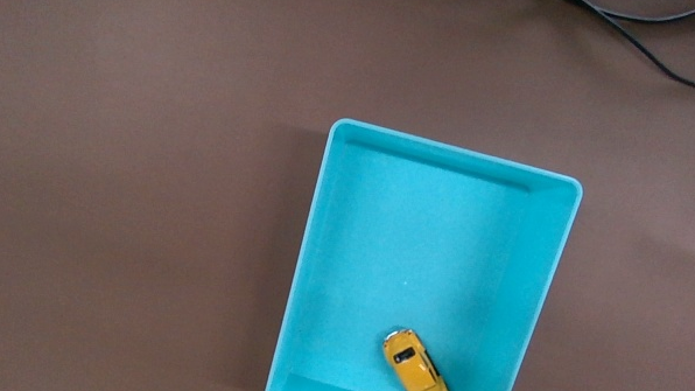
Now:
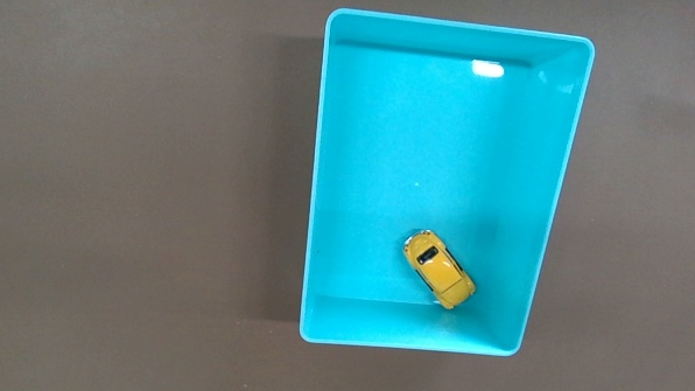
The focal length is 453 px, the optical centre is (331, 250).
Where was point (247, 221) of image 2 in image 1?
[237, 289]
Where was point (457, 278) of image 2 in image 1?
[431, 383]
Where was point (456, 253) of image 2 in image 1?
[435, 357]
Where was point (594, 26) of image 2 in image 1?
[594, 164]
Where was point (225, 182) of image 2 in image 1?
[223, 249]
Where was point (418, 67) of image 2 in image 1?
[420, 174]
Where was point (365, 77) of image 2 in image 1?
[369, 175]
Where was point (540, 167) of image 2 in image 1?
[524, 289]
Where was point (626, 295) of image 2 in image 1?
out of view
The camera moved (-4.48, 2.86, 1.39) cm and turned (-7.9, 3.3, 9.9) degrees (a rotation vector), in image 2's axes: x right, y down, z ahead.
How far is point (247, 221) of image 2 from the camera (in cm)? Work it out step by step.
Same point in image 1: (237, 289)
Lens distortion: small
With the camera's turn undone = (237, 289) rotated by (7.9, -3.3, -9.9) degrees = (213, 245)
Shift in x = 213 - 247 = -34 px
Pixels from centre = 213 - 331 = -118 px
Depth = (focal length · move right - pixels from centre · move ahead) / shift = (453 · (-4.48) - (-118) · 1.39) / (-34) = (-2029.44 - (-164.02)) / (-34) = -1865.42 / (-34) = 54.9 cm
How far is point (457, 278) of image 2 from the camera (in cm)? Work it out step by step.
Same point in image 1: (431, 383)
Lens distortion: small
With the camera's turn undone = (431, 383) rotated by (7.9, -3.3, -9.9) degrees = (417, 301)
Shift in x = 417 - 457 = -40 px
Pixels from centre = 417 - 331 = 86 px
Depth = (focal length · move right - pixels from centre · move ahead) / shift = (453 · (-4.48) - 86 · 1.39) / (-40) = (-2029.44 - 119.54) / (-40) = -2148.98 / (-40) = 53.7 cm
